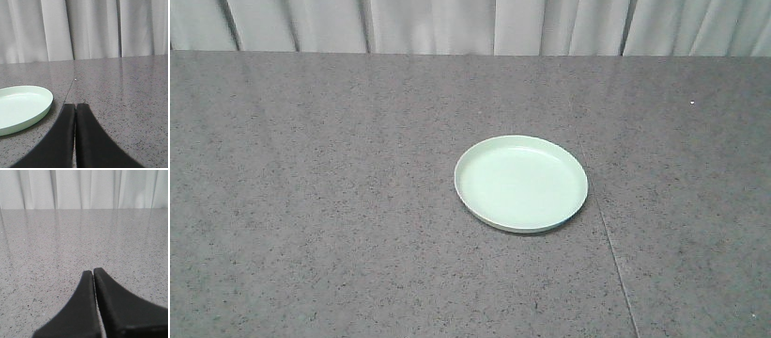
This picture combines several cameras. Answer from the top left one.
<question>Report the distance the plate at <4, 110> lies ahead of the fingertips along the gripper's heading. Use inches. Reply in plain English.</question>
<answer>Roughly 11.8 inches.</answer>
